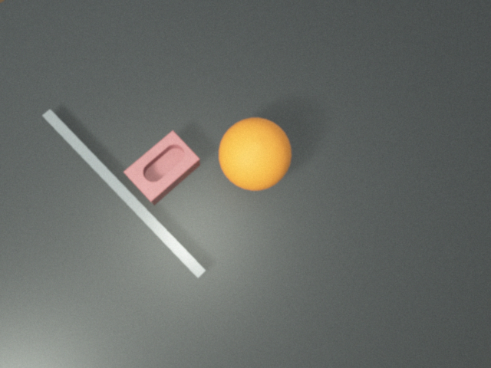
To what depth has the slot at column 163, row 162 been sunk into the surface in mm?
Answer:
15
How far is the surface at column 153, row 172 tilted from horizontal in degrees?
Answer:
0
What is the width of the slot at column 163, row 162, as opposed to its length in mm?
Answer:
21
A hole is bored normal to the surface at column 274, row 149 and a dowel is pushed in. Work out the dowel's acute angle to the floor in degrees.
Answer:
66
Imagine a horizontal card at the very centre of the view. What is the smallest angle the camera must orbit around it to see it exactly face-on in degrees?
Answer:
13
